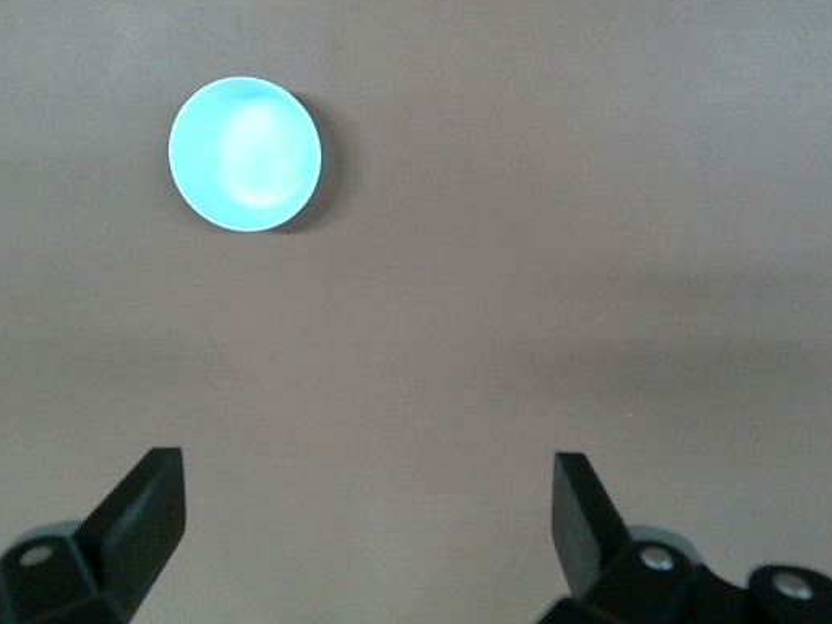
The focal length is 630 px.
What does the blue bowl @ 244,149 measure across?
Looks like 11.6 centimeters.
